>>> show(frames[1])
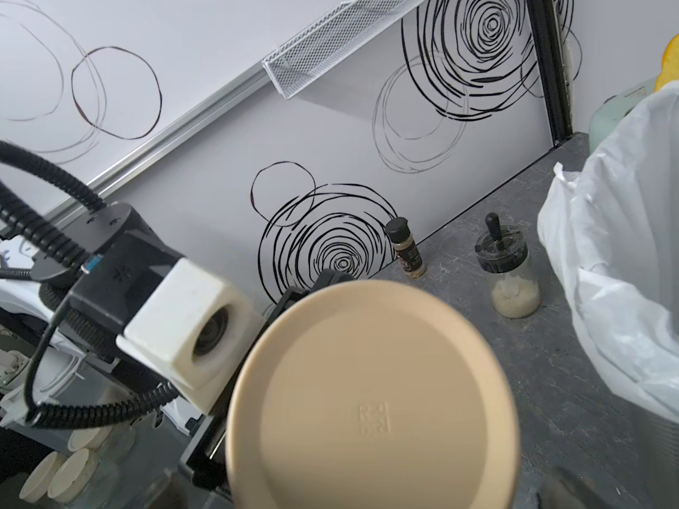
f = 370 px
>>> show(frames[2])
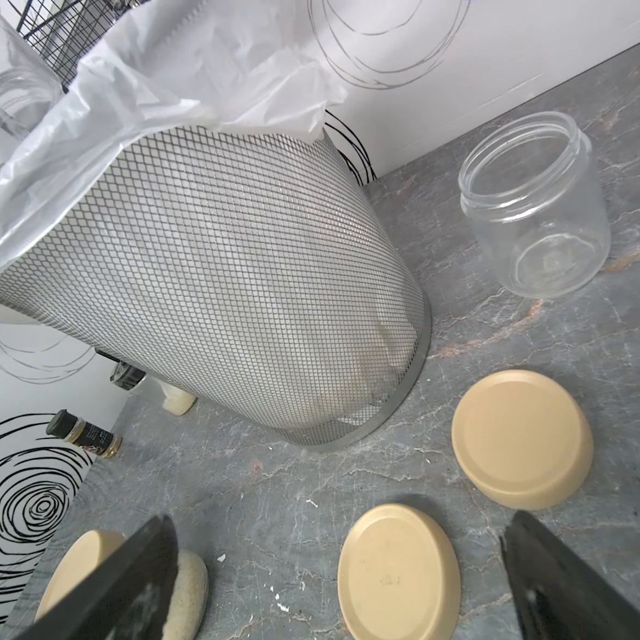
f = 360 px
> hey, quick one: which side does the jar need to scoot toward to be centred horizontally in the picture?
left
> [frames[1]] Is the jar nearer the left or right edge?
right
